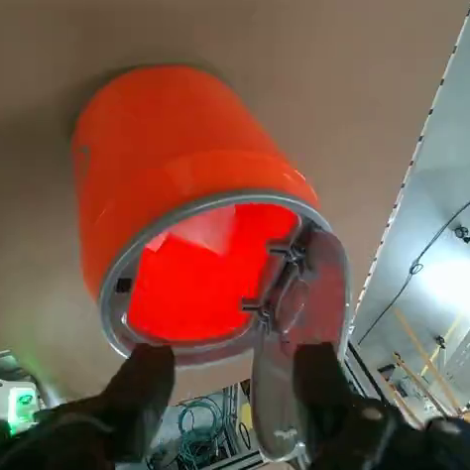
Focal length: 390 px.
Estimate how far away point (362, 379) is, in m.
0.76
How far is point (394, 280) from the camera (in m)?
2.26
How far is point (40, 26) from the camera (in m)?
0.29
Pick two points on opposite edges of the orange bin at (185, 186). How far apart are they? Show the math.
True size ≈ 20.7 cm
Opposite edges: (83, 109), (240, 300)
Size in the image = √((240 − 83)² + (300 − 109)²) = 247 px
